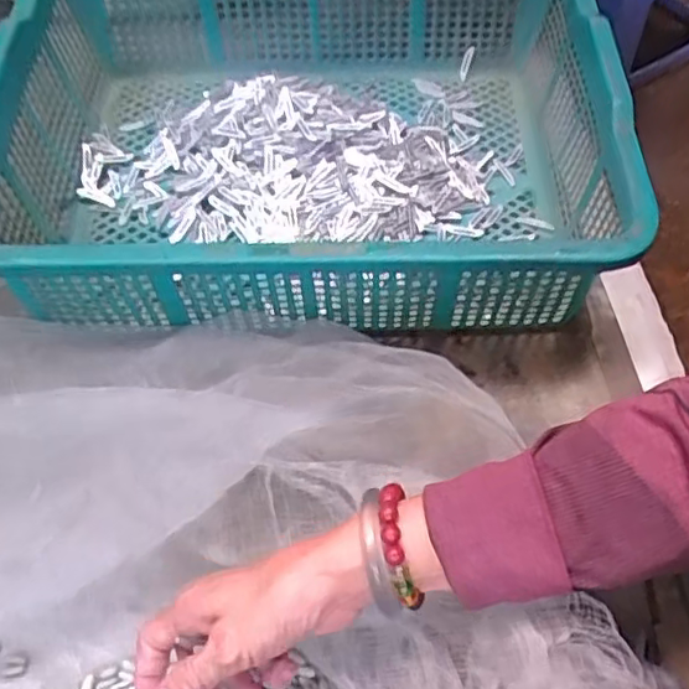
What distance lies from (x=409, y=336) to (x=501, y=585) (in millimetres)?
268

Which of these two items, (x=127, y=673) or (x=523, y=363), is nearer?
(x=127, y=673)

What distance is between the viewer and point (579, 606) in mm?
370

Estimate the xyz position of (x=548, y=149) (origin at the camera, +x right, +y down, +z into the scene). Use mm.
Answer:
(185, -176, 666)

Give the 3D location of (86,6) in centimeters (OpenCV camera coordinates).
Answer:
(-23.5, -30.8, 70.5)

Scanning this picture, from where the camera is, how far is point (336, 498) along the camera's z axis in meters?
0.464

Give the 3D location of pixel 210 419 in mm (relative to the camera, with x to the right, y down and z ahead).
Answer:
(-84, 47, 469)

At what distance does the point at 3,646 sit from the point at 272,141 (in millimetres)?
432

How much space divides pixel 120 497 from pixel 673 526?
0.313m

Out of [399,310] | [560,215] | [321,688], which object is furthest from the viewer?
[560,215]

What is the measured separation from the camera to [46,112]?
64.0cm

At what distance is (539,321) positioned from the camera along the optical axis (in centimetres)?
57.0

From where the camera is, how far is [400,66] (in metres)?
0.757

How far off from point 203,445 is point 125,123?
40.3 centimetres

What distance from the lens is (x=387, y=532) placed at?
1.130ft

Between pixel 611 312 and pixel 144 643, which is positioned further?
pixel 611 312

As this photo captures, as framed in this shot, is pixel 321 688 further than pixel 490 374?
No

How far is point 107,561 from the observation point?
0.435 meters

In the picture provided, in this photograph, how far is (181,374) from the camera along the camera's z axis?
0.513 m

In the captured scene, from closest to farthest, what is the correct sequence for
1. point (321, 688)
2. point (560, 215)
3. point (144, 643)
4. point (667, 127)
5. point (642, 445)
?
point (642, 445) → point (144, 643) → point (321, 688) → point (560, 215) → point (667, 127)

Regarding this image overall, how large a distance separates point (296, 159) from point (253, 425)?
0.289 m

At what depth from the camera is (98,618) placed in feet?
1.511

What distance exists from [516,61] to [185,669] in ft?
2.078
